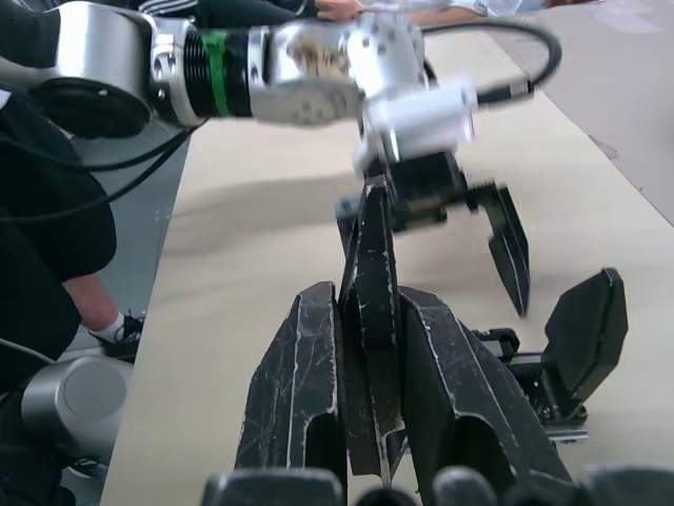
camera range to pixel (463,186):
22.2 cm.
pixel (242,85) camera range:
27.0 cm.
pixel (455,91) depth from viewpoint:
17.7 cm.
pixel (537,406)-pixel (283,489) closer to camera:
Pixel (283,489).
